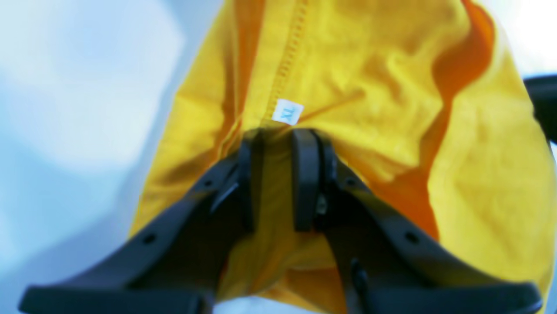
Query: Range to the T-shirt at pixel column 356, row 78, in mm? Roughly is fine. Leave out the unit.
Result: 119
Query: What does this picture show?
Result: A close-up of dark gripper fingers at a crumpled piece of yellow fabric with a small white tag, lying on a pale surface.
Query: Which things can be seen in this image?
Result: Yellow cloth, a small white tag, and dark gripper fingers are in view.
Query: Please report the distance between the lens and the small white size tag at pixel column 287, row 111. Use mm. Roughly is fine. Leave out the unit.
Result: 110
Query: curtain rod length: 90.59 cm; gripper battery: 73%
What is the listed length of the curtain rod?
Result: 90.59 cm
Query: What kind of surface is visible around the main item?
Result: It is a plain, pale bluish-white surface.
